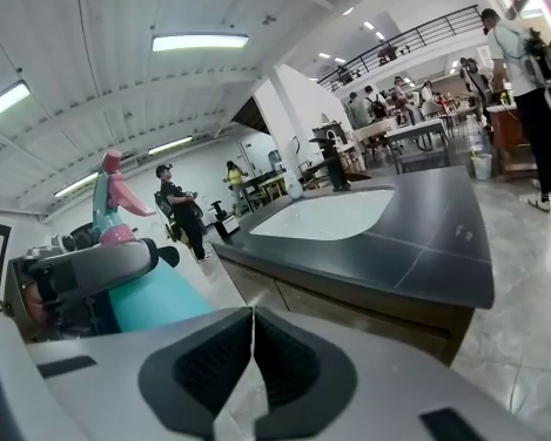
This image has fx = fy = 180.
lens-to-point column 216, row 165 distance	463 centimetres.
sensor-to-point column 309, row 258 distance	31 centimetres.
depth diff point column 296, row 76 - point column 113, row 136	83 centimetres.
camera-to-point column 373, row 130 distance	246 centimetres.
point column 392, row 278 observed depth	20 centimetres.
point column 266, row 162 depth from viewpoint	503 centimetres.
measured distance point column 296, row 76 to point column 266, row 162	241 centimetres.
